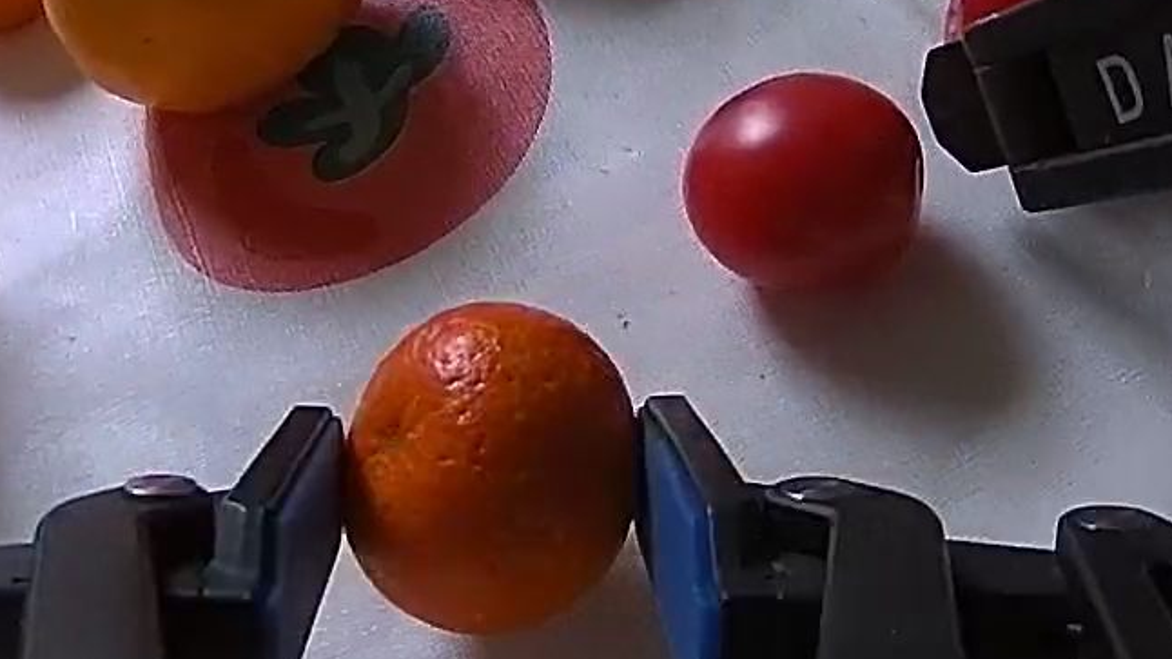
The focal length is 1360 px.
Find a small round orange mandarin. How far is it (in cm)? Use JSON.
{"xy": [487, 469], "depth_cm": 13.7}
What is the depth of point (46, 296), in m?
0.226
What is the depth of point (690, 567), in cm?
11.1
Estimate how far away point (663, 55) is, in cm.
23.2
